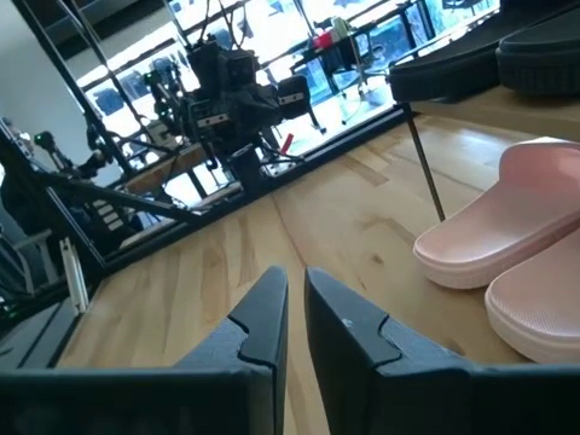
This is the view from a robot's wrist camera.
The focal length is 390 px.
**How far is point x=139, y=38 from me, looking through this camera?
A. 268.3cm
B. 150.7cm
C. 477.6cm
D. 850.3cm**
A.

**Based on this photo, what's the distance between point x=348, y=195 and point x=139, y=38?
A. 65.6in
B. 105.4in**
B.

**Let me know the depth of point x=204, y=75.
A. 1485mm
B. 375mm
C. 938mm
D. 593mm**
D.

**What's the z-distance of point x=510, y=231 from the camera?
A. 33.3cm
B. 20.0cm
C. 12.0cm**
A.

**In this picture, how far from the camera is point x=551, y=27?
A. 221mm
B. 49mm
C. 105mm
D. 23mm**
A.

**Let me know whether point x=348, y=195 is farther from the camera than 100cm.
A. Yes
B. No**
B.

